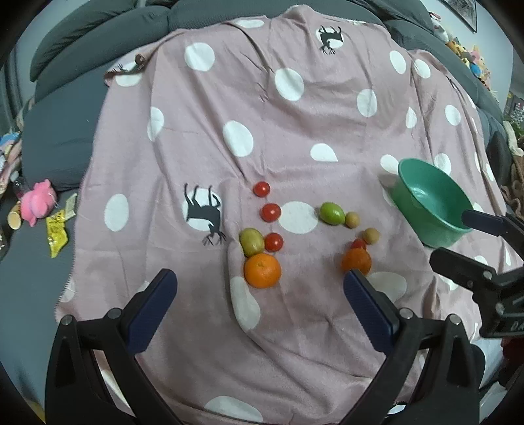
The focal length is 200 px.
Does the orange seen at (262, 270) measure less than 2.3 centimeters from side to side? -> Nope.
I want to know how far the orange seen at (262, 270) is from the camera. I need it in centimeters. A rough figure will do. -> 23 centimeters.
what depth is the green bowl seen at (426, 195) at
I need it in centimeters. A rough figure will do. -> 36 centimeters.
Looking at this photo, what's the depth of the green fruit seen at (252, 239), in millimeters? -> 269 millimeters.
